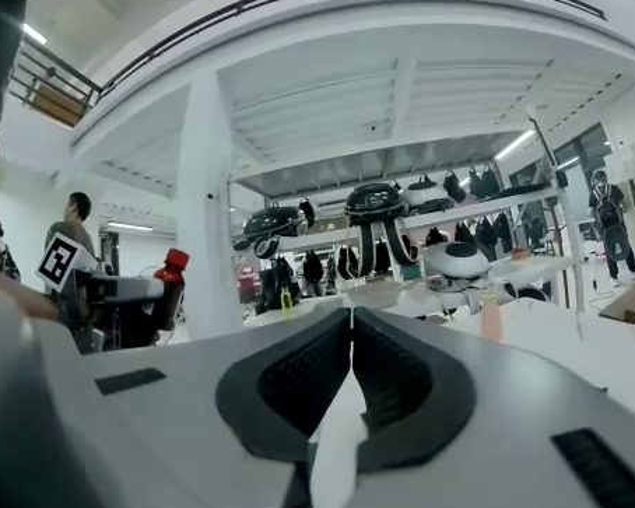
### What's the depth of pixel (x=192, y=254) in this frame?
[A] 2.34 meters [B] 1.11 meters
B

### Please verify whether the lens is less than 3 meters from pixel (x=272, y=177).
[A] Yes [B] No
A

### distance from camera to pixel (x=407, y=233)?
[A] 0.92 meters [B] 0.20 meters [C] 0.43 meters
A

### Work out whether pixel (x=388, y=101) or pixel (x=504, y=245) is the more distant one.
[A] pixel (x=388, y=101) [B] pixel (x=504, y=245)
A

